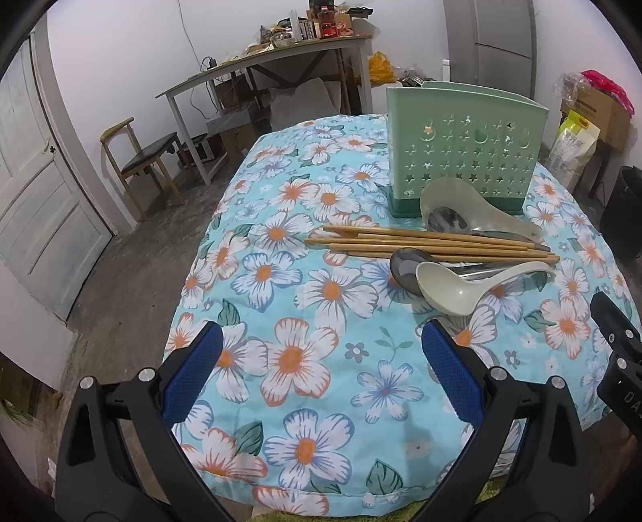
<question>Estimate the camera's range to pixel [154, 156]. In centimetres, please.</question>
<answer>Roughly 112.0 cm.</answer>
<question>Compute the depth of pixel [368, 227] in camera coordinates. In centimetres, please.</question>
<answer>Roughly 24.2 cm.</answer>
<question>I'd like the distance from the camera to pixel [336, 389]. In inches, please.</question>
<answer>Roughly 6.1 in.</answer>
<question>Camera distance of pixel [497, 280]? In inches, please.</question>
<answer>Roughly 6.9 in.</answer>
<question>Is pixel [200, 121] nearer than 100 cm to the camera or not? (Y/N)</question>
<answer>N.</answer>
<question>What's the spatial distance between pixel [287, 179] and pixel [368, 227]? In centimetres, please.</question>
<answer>Roughly 15.3 cm.</answer>
